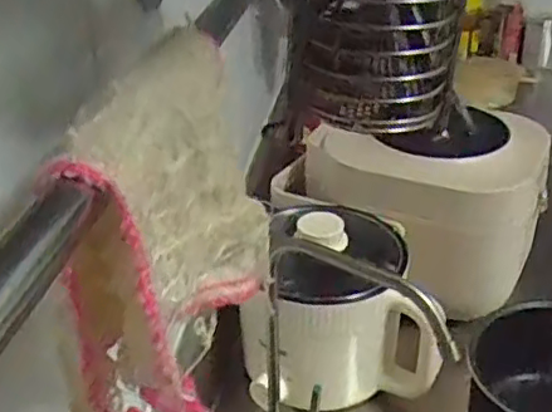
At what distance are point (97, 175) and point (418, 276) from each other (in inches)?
24.95

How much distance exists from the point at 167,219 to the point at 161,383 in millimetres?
63

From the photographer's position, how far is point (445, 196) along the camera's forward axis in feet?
2.38

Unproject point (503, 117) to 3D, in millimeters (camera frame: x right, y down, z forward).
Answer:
(255, -99, 814)

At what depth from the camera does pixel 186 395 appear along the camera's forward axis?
0.22m

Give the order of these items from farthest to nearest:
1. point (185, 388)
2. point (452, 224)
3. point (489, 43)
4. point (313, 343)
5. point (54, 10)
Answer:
point (489, 43)
point (452, 224)
point (313, 343)
point (54, 10)
point (185, 388)

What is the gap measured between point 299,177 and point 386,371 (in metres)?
0.22

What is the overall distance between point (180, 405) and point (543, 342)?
583mm

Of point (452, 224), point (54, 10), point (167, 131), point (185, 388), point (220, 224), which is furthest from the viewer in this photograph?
point (452, 224)

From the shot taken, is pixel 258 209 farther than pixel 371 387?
No

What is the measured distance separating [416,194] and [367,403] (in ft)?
0.70

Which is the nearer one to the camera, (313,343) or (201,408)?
(201,408)

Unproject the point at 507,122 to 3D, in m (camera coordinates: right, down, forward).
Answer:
(0.261, -0.094, 0.817)

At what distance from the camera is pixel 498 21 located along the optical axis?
142.6cm

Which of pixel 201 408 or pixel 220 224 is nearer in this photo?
pixel 201 408

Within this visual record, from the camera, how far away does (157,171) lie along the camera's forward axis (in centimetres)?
24.7

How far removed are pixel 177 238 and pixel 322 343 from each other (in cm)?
43.0

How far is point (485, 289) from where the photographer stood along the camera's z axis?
0.80 metres

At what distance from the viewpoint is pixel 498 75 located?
4.427ft

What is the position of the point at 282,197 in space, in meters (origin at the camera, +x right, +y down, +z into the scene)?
(0.007, -0.009, 0.818)

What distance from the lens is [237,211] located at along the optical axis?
284 mm

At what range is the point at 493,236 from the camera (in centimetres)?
74.4

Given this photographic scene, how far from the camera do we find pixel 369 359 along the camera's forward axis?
690mm
